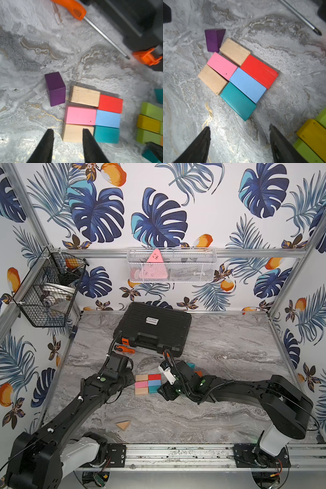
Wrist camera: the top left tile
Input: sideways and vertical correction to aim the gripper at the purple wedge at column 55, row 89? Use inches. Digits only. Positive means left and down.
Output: (+0.8, -0.1)
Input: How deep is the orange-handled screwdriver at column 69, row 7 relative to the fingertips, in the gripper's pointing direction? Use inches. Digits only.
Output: 6.6
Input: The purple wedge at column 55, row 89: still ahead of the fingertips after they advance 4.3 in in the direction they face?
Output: Nope.
